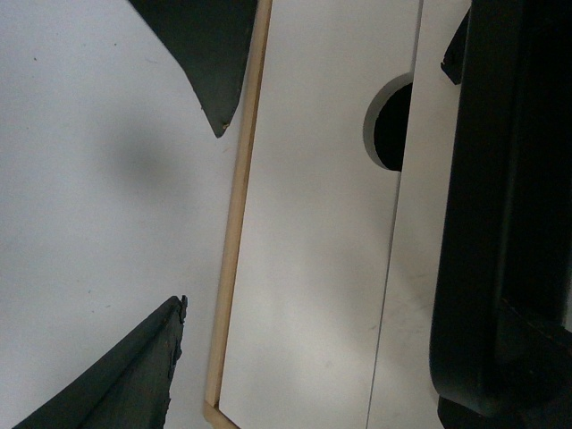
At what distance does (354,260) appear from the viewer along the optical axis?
0.150 metres

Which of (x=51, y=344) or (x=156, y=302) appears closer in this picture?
(x=51, y=344)

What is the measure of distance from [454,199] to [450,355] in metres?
0.038

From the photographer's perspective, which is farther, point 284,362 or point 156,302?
point 156,302

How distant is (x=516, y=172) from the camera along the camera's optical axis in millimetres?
82

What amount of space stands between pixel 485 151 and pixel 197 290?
0.180 meters

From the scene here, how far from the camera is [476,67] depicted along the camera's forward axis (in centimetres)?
8.8

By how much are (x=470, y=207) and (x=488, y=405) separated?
0.048 metres

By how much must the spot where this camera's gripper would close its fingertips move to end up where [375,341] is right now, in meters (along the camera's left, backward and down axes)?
(-0.027, -0.037, 0.025)

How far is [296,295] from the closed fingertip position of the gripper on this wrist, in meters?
0.075

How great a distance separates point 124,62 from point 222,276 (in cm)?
13.2

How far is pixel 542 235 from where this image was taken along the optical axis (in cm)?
8.9

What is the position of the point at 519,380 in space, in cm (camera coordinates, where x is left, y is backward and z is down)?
(-5.6, -8.5, 3.9)

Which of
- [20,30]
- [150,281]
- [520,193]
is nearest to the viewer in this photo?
[520,193]

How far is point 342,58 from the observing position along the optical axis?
170 millimetres

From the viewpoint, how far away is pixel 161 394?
87 mm

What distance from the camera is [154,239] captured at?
199mm

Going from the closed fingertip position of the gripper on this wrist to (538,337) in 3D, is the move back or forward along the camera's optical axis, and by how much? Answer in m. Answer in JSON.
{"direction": "back", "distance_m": 0.022}

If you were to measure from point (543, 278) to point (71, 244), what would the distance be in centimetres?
19.0

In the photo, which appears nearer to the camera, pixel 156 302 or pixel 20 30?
pixel 20 30

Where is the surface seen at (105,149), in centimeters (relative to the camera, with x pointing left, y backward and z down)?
(9.2, -18.0, -3.5)

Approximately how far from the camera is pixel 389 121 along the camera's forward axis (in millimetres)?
154

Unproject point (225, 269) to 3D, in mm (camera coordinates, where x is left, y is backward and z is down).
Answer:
(38, -222, 32)

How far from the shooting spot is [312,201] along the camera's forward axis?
174mm

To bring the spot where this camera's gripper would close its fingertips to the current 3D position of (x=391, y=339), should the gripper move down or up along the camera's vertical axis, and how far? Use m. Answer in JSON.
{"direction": "down", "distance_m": 0.022}

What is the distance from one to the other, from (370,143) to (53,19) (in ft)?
0.516

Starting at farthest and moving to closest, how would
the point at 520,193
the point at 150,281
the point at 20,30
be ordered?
the point at 150,281 > the point at 20,30 > the point at 520,193
